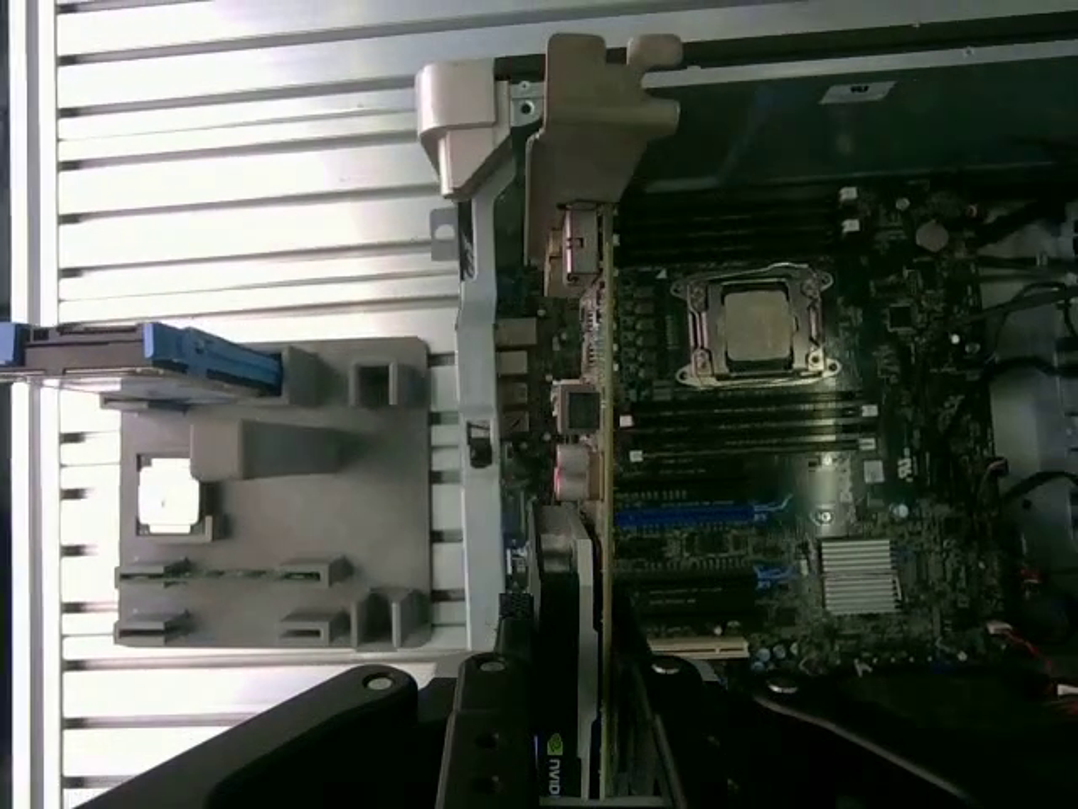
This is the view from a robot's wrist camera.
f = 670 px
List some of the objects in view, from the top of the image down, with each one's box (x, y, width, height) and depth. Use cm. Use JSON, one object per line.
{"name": "computer motherboard", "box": [495, 182, 509, 492], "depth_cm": 41.8}
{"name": "silver heatsink", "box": [820, 539, 79, 78], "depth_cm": 40.5}

